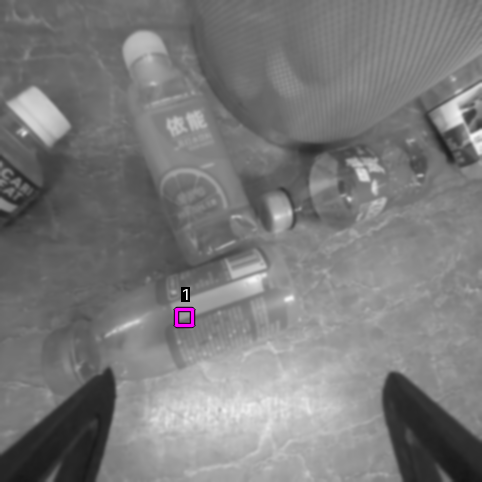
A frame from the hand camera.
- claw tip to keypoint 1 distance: 2.9 in
